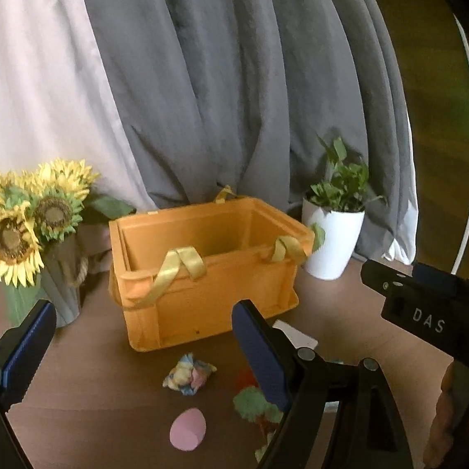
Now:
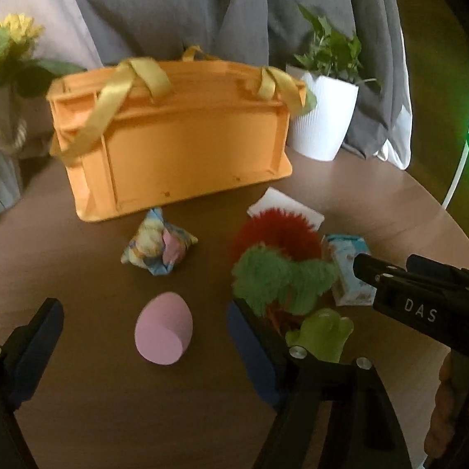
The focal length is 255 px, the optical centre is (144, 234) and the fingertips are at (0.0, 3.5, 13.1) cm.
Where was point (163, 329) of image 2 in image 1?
[188, 433]
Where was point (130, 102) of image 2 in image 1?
[176, 279]
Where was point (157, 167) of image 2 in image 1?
[191, 315]
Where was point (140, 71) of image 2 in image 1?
[185, 259]
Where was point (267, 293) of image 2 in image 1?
[255, 412]
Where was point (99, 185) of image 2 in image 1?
[148, 327]
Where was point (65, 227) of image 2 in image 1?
[119, 351]
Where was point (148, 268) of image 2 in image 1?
[180, 390]
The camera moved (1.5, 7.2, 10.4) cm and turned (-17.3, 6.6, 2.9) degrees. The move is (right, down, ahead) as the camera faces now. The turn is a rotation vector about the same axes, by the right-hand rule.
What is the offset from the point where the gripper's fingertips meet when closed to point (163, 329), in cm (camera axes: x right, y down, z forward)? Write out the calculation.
Same point in image 1: (188, 433)
Lens distortion: too large to triangulate
Depth by eye ≈ 14.5 cm
Right of the camera ≈ 1.1 cm
Down from the camera ≈ 5.7 cm
From the fingertips = (right, down, depth) − fingertips = (1.1, 5.7, 14.5) − (0.0, 3.5, 13.1) = (1.1, 2.2, 1.4) cm
Between the fingers? no
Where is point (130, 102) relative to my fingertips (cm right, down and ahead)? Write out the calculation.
Same point in image 1: (176, 279)
Lens distortion: too large to triangulate
Depth by eye ≈ 19.1 cm
Right of the camera ≈ -1.1 cm
Down from the camera ≈ -11.0 cm
From the fingertips = (right, down, depth) − fingertips = (-1.1, -11.0, 19.1) − (0.0, 3.5, 13.1) = (-1.1, -14.5, 6.0) cm
Between the fingers? no
